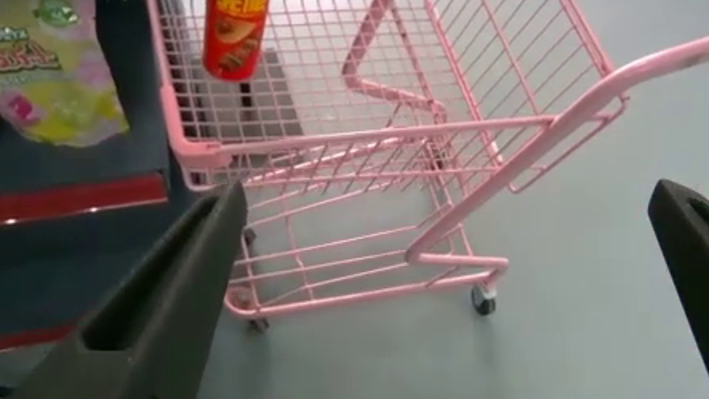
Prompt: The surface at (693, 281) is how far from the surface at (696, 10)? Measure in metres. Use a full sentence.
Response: The distance from the surface at (696, 10) to the surface at (693, 281) is 2.29 m.

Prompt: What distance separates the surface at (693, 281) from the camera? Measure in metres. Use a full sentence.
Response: The distance between the lens and the surface at (693, 281) is 0.10 m.

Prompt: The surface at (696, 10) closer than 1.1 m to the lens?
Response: No.

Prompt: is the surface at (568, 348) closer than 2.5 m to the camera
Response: Yes.

